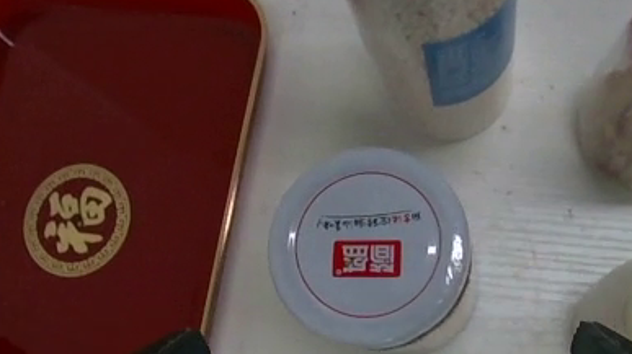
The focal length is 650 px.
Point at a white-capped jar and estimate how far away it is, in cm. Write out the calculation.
Location: (368, 237)
Edge pixels: (268, 251), (471, 251)
Size in the image = 471 − 268 = 203 px
Physical size ≈ 6.1 cm
Distance from the camera = focal length × physical size ÷ size in the image = 650 × 6.1 ÷ 203 = 19.5 cm
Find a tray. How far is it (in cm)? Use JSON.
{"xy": [64, 216], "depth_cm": 31.0}
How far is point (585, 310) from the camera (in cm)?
27.3
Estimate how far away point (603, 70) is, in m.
0.28
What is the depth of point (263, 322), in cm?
29.0
